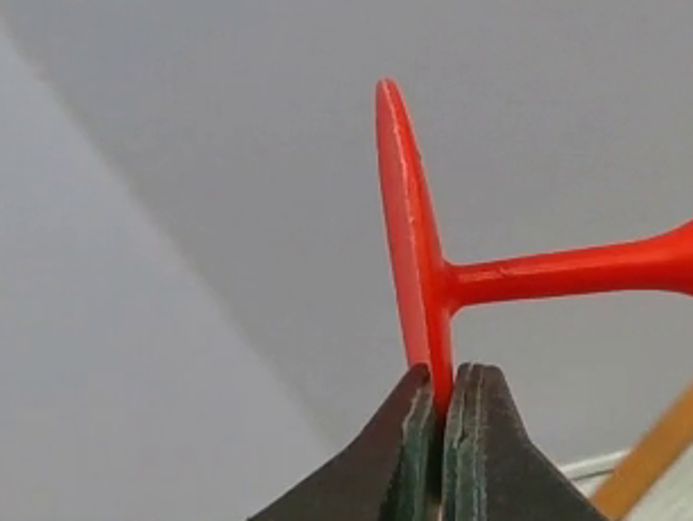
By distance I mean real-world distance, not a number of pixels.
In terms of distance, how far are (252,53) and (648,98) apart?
0.261 metres

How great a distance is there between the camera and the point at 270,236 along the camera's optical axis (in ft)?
2.222

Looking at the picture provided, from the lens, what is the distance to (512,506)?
84 mm

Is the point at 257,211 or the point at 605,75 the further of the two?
the point at 257,211

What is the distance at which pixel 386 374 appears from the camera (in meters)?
0.764

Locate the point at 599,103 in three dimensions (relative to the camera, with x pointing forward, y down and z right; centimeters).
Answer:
(58.2, -10.6, 17.0)

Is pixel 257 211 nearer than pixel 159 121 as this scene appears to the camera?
No

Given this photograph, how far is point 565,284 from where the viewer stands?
0.148 metres

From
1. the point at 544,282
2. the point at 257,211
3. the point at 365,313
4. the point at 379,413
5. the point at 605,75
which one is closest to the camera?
the point at 379,413

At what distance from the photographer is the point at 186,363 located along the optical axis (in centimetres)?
65.6

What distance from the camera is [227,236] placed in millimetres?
680

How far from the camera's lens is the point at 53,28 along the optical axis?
1.904ft

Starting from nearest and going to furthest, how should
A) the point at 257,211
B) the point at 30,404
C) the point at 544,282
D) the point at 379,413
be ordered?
the point at 379,413, the point at 544,282, the point at 30,404, the point at 257,211

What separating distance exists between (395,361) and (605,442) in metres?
0.221

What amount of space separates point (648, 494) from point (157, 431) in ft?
1.050

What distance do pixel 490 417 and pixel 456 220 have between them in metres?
0.547

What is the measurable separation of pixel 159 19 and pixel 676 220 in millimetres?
382

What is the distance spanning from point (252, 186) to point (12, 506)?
0.882 ft

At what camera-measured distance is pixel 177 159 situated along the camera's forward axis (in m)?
0.638

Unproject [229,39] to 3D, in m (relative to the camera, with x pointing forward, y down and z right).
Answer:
(0.578, -0.138, -0.071)

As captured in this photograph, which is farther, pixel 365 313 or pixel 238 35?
pixel 365 313

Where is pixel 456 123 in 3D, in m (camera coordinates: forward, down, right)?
(0.602, -0.093, 0.075)

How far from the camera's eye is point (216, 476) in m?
0.645
